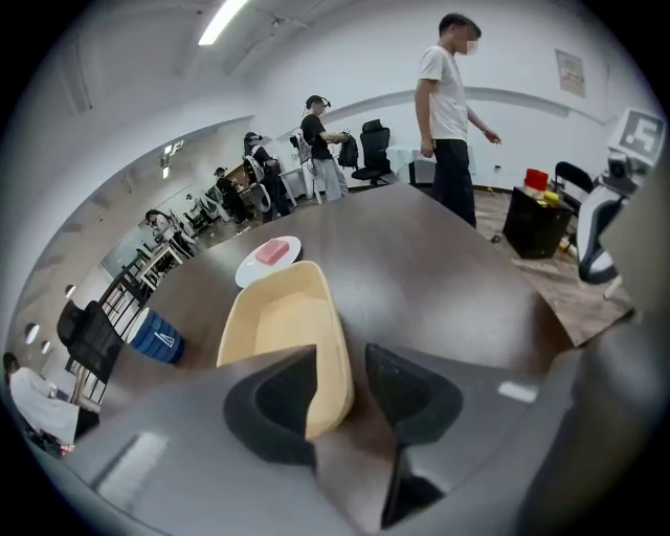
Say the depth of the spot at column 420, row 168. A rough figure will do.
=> 77 in
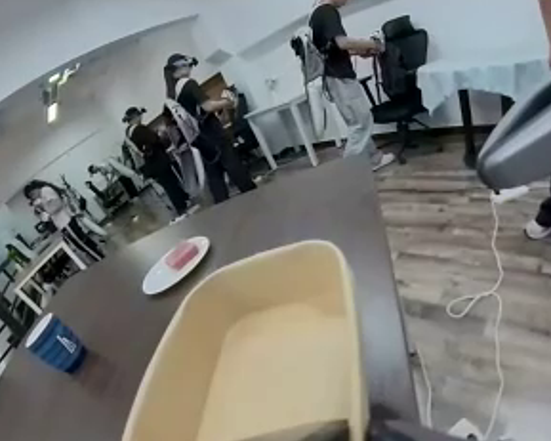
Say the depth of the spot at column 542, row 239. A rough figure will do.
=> 40 in
